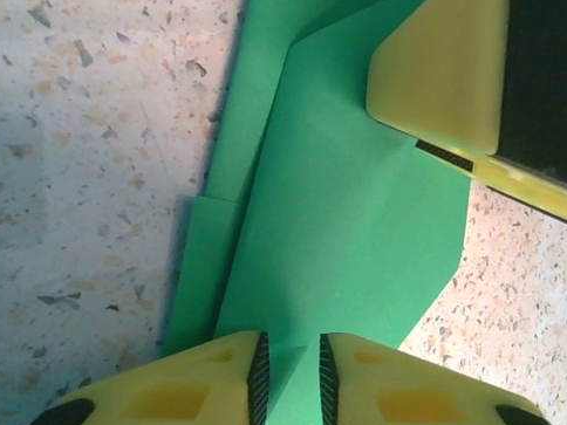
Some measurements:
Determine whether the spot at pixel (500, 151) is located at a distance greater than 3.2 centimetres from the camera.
Yes
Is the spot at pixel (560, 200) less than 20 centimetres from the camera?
Yes
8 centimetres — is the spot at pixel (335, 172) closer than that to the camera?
No
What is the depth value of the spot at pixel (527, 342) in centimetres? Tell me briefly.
17.9 centimetres from the camera.
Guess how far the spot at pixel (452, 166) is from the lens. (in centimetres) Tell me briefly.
That's 13.8 centimetres.
